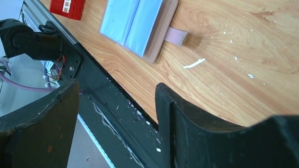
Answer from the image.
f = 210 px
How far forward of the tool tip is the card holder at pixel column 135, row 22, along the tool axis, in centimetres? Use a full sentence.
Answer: The fingertips would draw level with the card holder at pixel column 135, row 22 after a forward move of 19.4 centimetres.
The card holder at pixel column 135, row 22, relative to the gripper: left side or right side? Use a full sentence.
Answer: Measured against the claw, the card holder at pixel column 135, row 22 lies right.
